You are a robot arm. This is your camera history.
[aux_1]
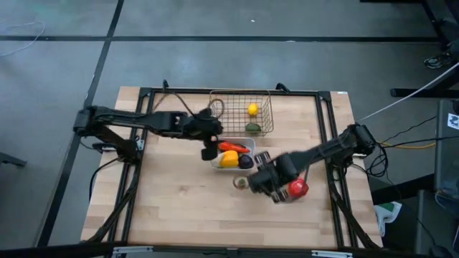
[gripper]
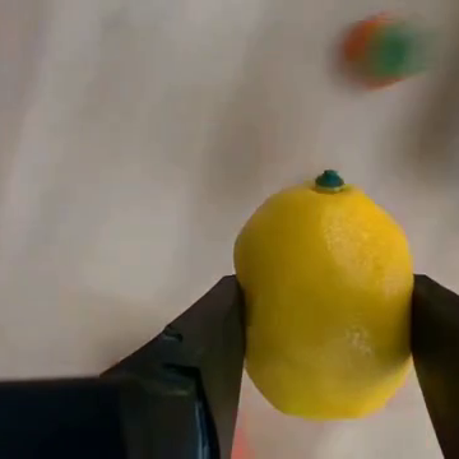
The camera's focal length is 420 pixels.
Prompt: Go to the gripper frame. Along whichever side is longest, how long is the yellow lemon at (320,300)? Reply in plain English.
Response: At its longest, the yellow lemon at (320,300) measures roughly 5.7cm.

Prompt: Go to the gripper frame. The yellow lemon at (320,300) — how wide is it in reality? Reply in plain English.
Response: In reality, the yellow lemon at (320,300) is 3.8cm wide.

